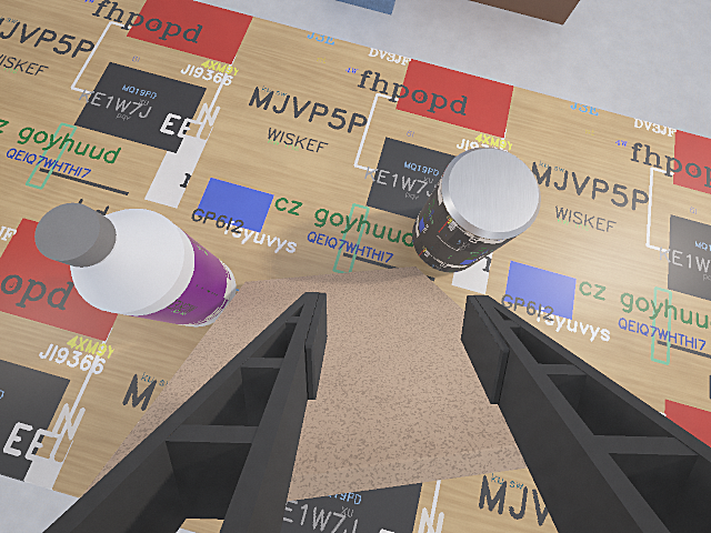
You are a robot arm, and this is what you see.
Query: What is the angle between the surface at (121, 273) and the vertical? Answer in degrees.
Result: 33°.
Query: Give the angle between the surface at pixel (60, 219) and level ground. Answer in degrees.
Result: 0°.
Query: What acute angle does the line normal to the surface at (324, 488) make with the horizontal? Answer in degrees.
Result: 62°.
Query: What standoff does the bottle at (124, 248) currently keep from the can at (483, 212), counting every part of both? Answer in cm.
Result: 18 centimeters.
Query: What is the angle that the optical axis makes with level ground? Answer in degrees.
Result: 75°.
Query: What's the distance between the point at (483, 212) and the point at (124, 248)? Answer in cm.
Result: 23 centimeters.
